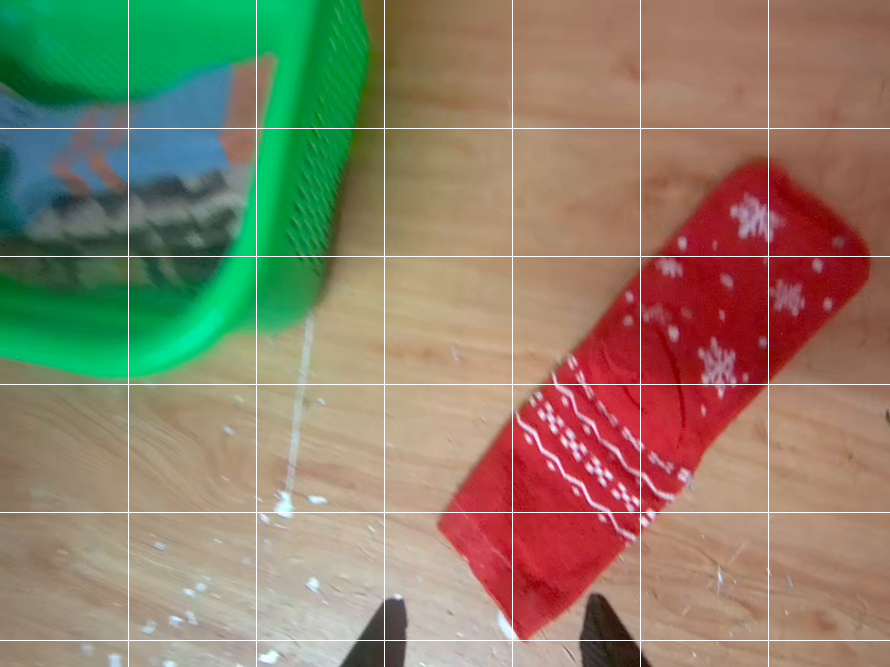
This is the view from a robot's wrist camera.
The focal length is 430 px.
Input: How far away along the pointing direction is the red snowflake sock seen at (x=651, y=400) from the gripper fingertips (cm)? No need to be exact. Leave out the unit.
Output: 12
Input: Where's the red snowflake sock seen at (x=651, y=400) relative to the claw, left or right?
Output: right
